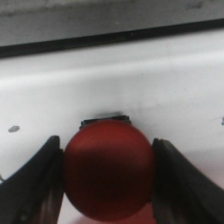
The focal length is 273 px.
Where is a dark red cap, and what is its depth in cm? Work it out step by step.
Pixel: (107, 170)
Edges: (108, 117), (108, 221)
Size in pixels = 221 - 117 = 104 px
Physical size: about 4.0 cm
Depth = focal length * physical size / size in pixels = 273 * 4.0 / 104 = 10.5 cm
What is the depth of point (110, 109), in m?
0.194
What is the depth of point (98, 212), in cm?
10.3
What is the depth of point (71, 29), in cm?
12.9
